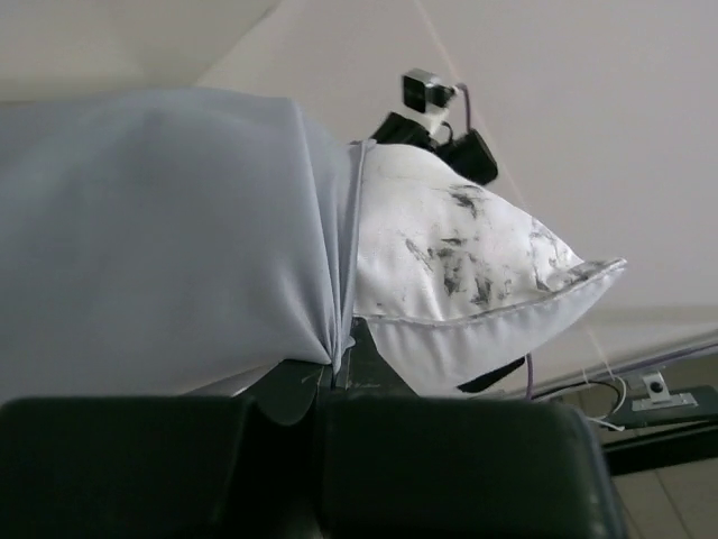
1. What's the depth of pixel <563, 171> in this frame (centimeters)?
83.6
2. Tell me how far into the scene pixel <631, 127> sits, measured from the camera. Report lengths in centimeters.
77.1
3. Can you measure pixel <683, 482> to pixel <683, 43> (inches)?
117.4
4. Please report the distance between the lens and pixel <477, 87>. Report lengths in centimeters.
82.8
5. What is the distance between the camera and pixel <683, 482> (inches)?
105.9
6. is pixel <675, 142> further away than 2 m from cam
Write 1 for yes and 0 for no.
0
